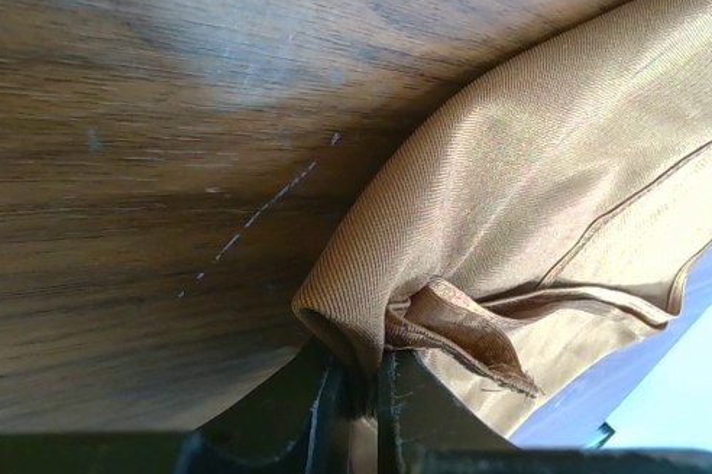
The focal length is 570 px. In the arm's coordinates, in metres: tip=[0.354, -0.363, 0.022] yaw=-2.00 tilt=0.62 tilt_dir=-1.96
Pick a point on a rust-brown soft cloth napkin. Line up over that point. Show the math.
Rust-brown soft cloth napkin: at (531, 230)
Going straight down, the gripper lands at: (355, 309)
Offset right in the picture ≈ 0.064 m
Offset up in the picture ≈ -0.006 m (measured in the arm's xy plane; from this camera angle, the point appears above the landing spot)
Picture right, in the arm's axes = (cos(yaw), sin(yaw)) = (cos(-2.00), sin(-2.00)) = (-0.416, -0.909)
Picture up, in the arm's axes = (-sin(yaw), cos(yaw)) = (0.909, -0.416)
Move = offset right × picture right + offset up × picture up = 0.064 × (-0.416, -0.909) + (-0.006) × (0.909, -0.416) = (-0.032, -0.056) m
New position = tip + move = (0.354, -0.363) + (-0.032, -0.056) = (0.322, -0.419) m
Distance to move = √((-0.032)² + (-0.056)²) = 0.064 m
Lined up to begin with (within 0.02 m)? 0.064 ≥ 0.02, so no
